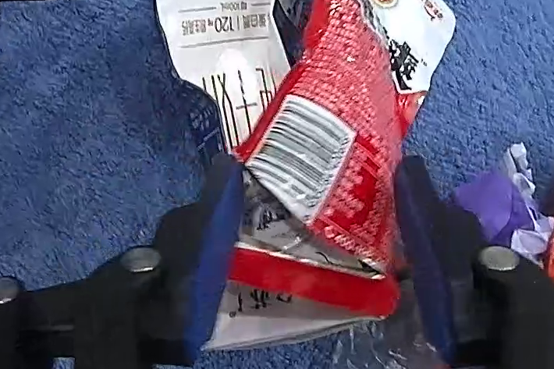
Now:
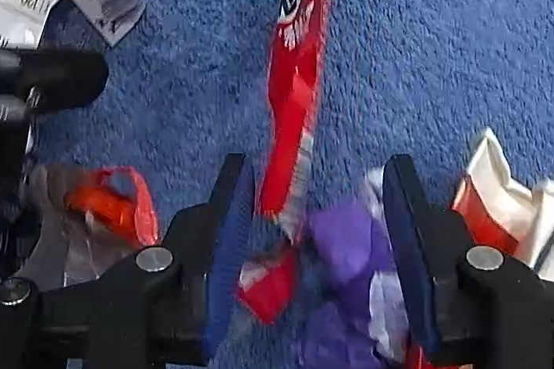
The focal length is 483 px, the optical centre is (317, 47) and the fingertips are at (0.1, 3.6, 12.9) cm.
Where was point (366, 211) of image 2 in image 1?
[507, 178]
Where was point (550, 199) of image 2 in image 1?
out of view
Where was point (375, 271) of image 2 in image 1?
[516, 228]
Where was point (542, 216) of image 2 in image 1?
out of view
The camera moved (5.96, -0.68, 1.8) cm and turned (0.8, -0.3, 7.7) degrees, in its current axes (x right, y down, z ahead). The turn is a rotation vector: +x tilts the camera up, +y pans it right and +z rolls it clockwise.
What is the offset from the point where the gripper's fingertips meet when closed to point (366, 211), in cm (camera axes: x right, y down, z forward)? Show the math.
In image 1: (507, 178)
Lens distortion: too large to triangulate
Estimated depth ≈ 13.6 cm
Right of the camera ≈ 1.4 cm
Down from the camera ≈ 4.8 cm
From the fingertips = (right, down, depth) - fingertips = (1.4, 4.8, 13.6) - (0.1, 3.6, 12.9) = (1.3, 1.2, 0.7) cm
Between the fingers? maybe
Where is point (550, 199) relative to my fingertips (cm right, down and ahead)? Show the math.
In image 1: out of view, so can't triangulate
Estimated depth ≈ 12.5 cm
Right of the camera ≈ 6.8 cm
Down from the camera ≈ 4.5 cm
From the fingertips = (right, down, depth) - fingertips = (6.8, 4.5, 12.5) - (0.1, 3.6, 12.9) = (6.7, 0.9, -0.4) cm
Between the fingers? no
